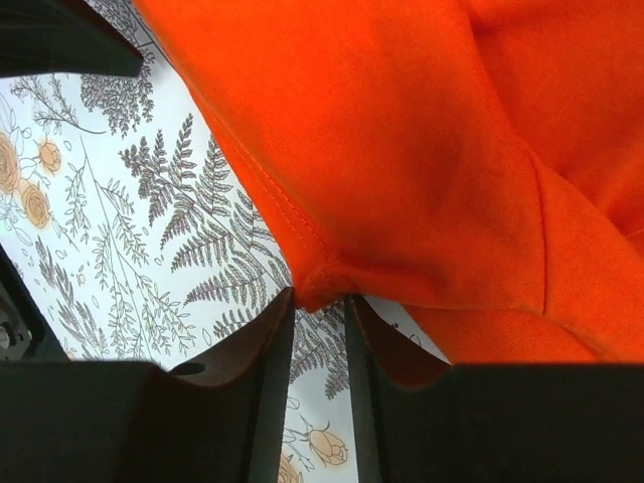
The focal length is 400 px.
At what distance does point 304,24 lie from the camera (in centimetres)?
11.7

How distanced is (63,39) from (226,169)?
70mm

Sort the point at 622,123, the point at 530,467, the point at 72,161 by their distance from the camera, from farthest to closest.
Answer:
the point at 72,161
the point at 622,123
the point at 530,467

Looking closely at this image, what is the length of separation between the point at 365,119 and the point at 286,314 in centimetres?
6.2

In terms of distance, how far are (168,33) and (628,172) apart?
14.9cm

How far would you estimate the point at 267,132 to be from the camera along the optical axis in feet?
0.431

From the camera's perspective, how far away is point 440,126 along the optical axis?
0.354 feet

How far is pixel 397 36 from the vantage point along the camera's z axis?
10.6 centimetres

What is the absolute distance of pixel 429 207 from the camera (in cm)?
11.5

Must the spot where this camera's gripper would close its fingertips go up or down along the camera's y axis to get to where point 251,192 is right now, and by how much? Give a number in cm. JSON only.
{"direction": "up", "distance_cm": 4.0}

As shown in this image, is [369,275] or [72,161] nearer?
[369,275]

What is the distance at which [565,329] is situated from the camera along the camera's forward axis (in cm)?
11.0

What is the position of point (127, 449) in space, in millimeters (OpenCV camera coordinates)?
(-15, 16, 31)

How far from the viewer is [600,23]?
9.3 centimetres

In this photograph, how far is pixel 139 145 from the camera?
190mm

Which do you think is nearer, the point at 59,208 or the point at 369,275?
the point at 369,275

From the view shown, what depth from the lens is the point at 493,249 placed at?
0.359 feet

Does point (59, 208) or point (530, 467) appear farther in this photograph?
point (59, 208)

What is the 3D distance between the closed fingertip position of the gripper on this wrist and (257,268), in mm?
36

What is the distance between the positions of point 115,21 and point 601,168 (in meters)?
0.203

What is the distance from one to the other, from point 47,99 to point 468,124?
8.95 inches

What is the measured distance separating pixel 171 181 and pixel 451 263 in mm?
134

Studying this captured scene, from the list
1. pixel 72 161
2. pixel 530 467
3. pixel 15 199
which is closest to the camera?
pixel 530 467

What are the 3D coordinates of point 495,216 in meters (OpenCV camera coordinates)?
(0.047, -0.008, 0.107)

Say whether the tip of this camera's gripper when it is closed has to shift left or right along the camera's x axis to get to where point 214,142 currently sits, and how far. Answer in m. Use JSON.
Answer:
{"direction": "left", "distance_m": 0.044}

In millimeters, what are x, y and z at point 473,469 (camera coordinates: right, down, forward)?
(12, 18, 31)

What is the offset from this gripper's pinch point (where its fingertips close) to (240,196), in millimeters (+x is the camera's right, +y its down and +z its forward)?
(-33, -40, 18)
